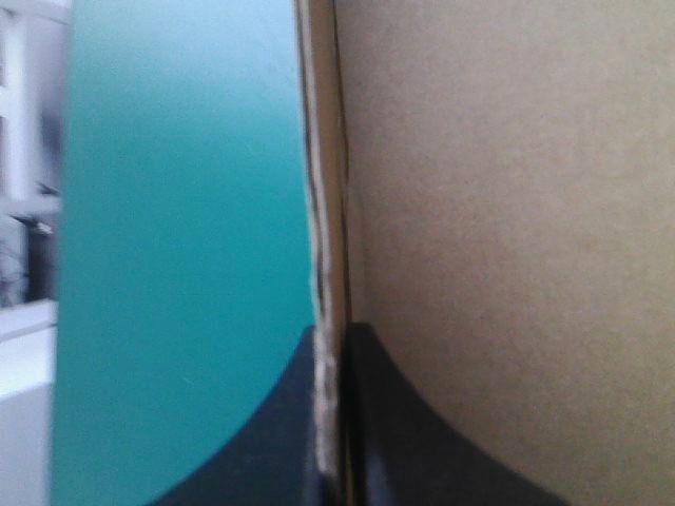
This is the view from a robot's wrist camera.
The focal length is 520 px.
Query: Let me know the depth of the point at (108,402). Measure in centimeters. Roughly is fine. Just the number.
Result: 41
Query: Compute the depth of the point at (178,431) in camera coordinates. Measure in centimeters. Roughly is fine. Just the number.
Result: 36
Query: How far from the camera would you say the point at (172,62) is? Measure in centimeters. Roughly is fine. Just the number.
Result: 32
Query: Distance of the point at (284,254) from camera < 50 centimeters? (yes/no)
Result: Yes
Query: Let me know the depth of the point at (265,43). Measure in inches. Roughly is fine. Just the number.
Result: 11
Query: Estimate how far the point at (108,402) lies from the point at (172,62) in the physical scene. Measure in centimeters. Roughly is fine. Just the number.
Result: 26
